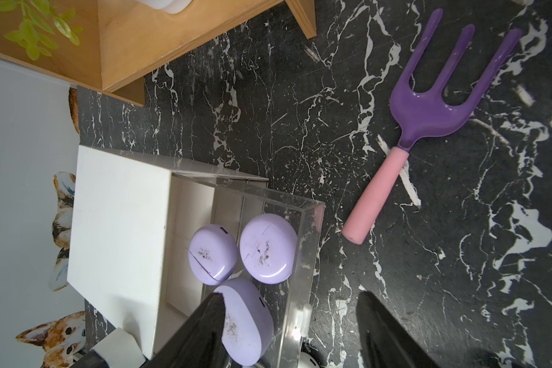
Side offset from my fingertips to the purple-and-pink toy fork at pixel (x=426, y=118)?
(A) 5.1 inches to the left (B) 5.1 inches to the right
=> (B) 5.1 inches to the right
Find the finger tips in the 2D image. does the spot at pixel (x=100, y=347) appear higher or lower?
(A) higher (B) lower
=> (B) lower
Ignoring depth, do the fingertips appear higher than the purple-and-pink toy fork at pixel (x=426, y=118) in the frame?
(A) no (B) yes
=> (A) no
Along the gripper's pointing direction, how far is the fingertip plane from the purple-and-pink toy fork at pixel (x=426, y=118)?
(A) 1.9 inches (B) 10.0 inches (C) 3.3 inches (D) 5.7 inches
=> (D) 5.7 inches
